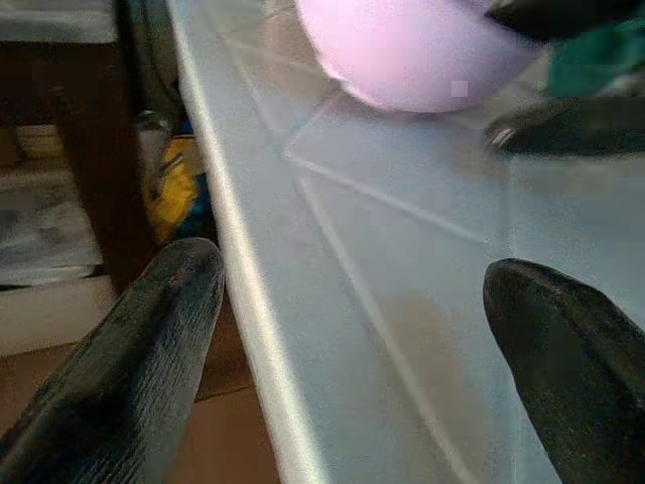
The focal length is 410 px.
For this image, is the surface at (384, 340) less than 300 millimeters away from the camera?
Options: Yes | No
Yes
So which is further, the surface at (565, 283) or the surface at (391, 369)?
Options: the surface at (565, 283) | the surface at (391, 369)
the surface at (391, 369)
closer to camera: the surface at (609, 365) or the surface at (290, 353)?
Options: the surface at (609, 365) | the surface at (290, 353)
the surface at (609, 365)
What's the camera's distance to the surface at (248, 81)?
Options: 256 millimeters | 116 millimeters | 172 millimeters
256 millimeters
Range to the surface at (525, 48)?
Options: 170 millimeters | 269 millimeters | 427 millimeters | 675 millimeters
170 millimeters
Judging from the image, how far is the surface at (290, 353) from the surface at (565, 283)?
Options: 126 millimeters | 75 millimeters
75 millimeters
